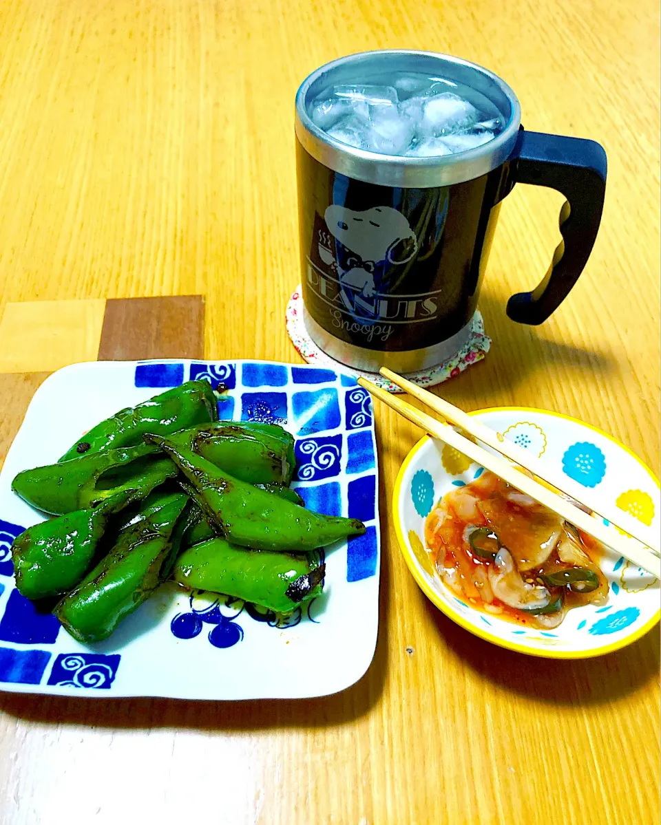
**To pick up the small round plate at (x=583, y=468), how wide is it across, in mm? Roughly is fine.**
About 111 mm.

**Tell me the distance from the camera to the yellow rim plate at (x=486, y=629). Report lengths in mm. Roughly is fine.**
About 299 mm.

